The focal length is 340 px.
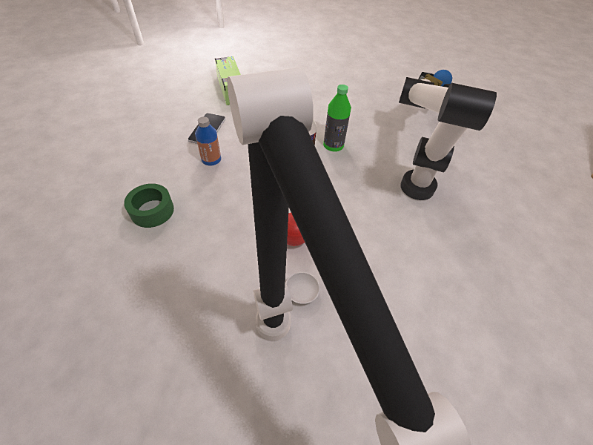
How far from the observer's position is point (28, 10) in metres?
1.62

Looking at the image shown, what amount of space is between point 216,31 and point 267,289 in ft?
4.79

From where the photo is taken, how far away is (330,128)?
1019 mm

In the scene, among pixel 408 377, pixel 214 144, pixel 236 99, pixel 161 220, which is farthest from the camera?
pixel 214 144

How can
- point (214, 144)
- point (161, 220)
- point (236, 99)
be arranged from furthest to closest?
point (214, 144)
point (161, 220)
point (236, 99)

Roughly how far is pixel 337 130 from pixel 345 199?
0.728 ft

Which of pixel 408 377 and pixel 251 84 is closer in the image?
pixel 251 84

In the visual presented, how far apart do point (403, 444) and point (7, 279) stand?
88.9cm

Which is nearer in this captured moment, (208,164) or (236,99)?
(236,99)

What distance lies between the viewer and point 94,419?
60.5 centimetres

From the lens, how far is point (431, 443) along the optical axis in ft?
0.92

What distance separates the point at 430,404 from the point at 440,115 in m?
0.56

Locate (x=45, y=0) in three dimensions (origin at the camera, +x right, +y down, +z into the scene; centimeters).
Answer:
(-126.3, -111.8, 169.6)

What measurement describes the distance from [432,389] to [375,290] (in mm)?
500

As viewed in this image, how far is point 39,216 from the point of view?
87.5cm

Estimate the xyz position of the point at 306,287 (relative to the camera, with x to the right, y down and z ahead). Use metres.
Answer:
(0.023, 0.150, 0.778)

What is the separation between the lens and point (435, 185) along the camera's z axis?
954 mm

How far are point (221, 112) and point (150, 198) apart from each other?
43.9cm

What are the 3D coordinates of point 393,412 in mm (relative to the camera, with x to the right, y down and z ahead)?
(83, 163, 288)

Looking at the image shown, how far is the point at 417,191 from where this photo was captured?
3.083 ft

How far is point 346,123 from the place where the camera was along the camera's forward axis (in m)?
1.01

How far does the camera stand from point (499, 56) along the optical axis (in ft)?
5.00

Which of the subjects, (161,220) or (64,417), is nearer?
(64,417)
